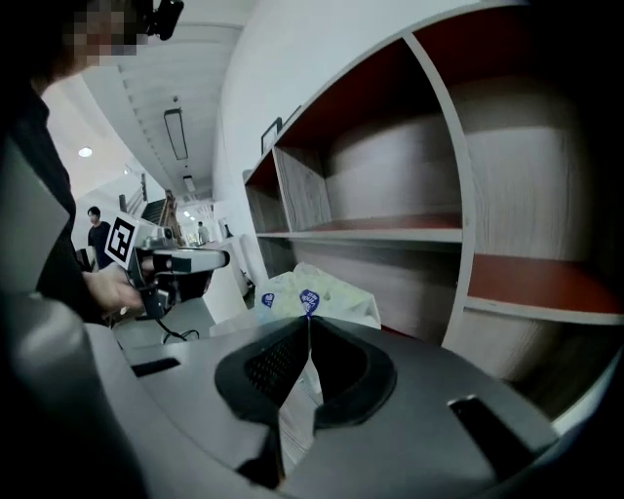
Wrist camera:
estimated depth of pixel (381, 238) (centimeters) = 17
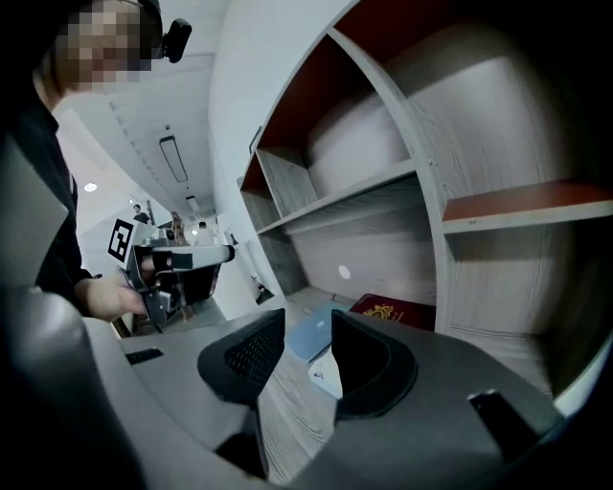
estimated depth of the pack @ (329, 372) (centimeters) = 21
